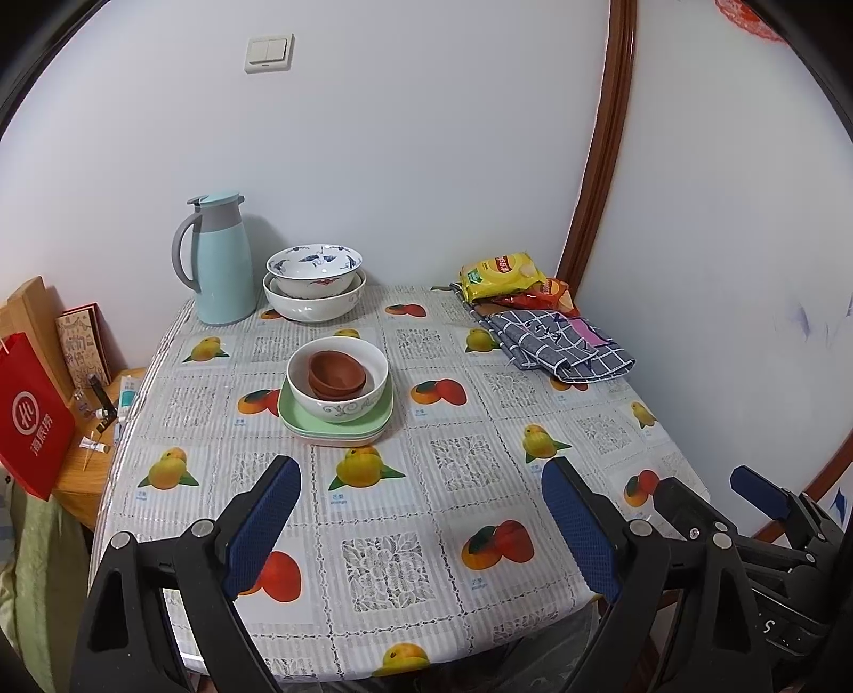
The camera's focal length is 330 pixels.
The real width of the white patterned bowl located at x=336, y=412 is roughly 12.1 cm.
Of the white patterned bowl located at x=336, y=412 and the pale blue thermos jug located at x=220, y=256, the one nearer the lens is the white patterned bowl.
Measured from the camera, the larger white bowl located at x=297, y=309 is 50.9 cm away.
